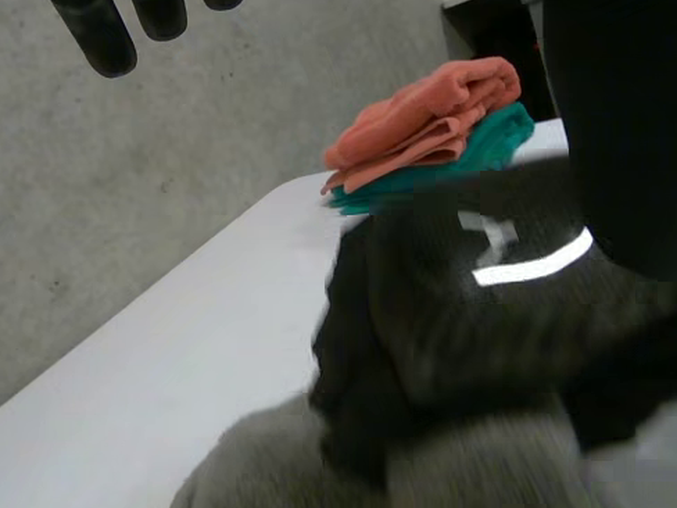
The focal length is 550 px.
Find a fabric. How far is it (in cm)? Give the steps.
Pixel: (495, 138)
Edge pixels: (343, 213), (532, 123)
Span in the image = √((532 - 343)² + (213 - 123)²) = 209 px
Physical span ≈ 25.9 cm
Distance from the camera = focal length × physical span / span in the image = 550 × 25.9 / 209 = 68.2 cm
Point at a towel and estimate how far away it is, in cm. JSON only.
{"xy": [418, 127], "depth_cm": 60.1}
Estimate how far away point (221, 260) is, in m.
0.726
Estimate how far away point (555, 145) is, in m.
0.620
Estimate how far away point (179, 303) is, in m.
0.642
